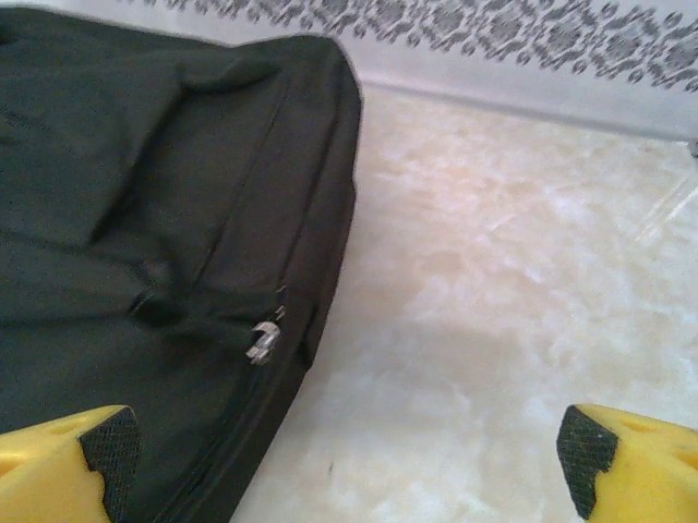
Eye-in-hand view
From the camera, how far is the dark backpack at (143, 218)? (Unit: inches)
The depth is 7.9 inches.
the surface at (290, 92) or the surface at (521, 267) nearer to camera
The surface at (290, 92), by the look of it.
How much farther than the surface at (255, 204) is the surface at (517, 192) from the camera? (Unit: inches)
7.0 inches, approximately.
Give me the range from the camera to the surface at (478, 378). (Unit: inches)
It's 11.1 inches away.
